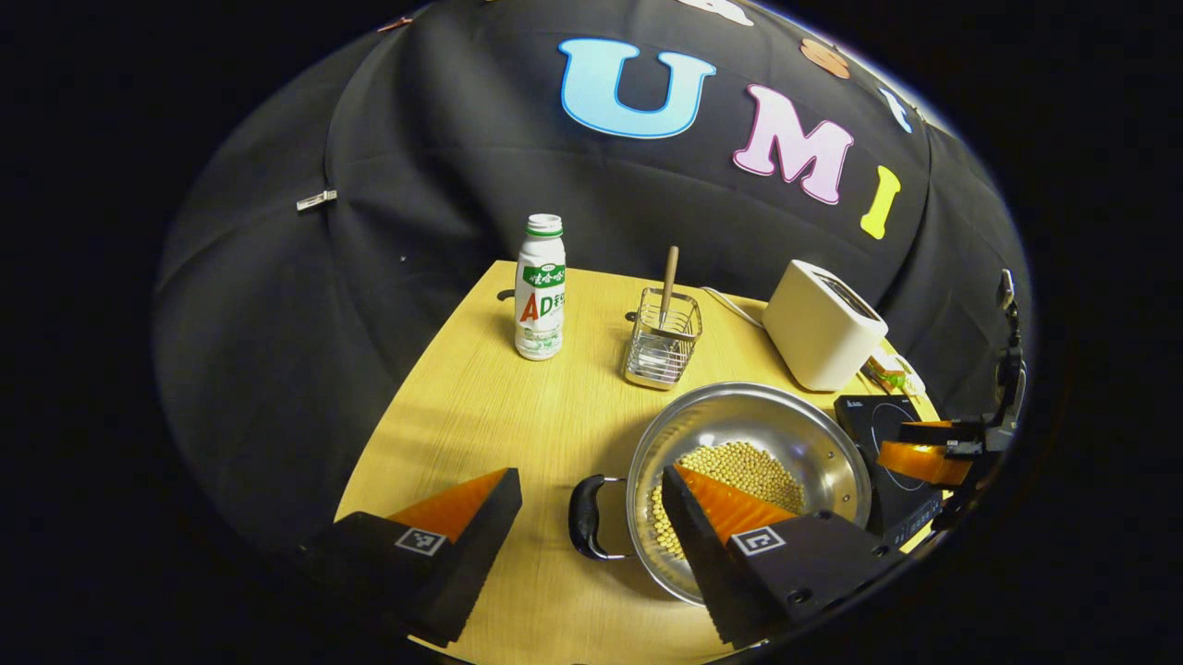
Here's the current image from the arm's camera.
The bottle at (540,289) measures five centimetres across.
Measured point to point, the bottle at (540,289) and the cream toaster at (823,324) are forty-two centimetres apart.
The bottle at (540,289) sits thirty-one centimetres from the camera.
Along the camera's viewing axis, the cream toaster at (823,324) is thirty-six centimetres out.
